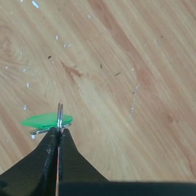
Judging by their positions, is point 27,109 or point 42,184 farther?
point 27,109

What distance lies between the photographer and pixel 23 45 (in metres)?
0.25

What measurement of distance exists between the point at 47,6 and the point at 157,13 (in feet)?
0.38

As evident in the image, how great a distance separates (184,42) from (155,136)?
0.11 m

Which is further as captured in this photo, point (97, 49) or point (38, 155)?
point (97, 49)

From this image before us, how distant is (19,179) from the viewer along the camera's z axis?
0.08 metres

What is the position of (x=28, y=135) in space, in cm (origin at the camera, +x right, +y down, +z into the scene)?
(-6.4, 3.4, 24.2)

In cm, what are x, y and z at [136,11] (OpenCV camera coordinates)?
(3.9, -9.1, 29.1)

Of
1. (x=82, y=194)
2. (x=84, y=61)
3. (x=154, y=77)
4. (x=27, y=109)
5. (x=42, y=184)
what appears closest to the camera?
(x=82, y=194)

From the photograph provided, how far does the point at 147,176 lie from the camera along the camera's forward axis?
27.3 cm

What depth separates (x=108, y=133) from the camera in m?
0.27

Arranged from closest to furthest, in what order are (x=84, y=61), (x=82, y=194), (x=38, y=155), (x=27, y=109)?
1. (x=82, y=194)
2. (x=38, y=155)
3. (x=27, y=109)
4. (x=84, y=61)

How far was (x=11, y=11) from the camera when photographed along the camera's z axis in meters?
0.25

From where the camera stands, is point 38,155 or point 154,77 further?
point 154,77

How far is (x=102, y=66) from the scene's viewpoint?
272 millimetres

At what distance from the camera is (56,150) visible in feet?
0.36

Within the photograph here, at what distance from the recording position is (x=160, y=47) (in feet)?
0.96

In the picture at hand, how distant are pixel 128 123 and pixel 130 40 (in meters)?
0.08

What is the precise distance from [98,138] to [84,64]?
0.07 meters

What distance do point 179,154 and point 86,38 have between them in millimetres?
151

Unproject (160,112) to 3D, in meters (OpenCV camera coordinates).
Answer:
(0.062, 0.015, 0.285)

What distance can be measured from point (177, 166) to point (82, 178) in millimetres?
225

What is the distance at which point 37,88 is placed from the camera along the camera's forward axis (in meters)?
0.25
